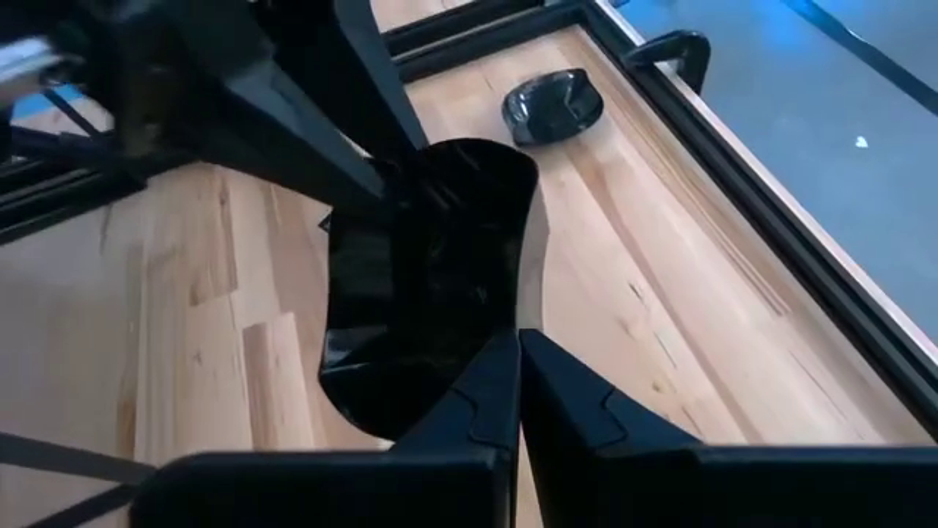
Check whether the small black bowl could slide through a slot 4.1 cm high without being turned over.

yes

